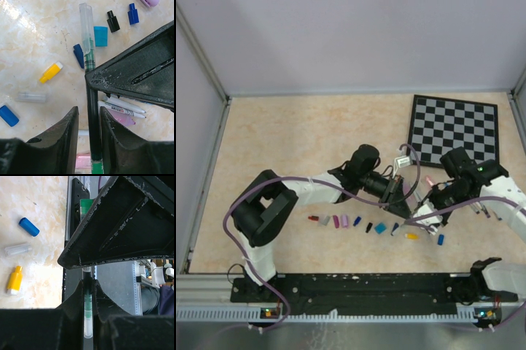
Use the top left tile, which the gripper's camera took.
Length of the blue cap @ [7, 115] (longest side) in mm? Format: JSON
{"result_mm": 33}
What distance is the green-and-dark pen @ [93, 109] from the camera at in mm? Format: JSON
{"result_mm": 130}
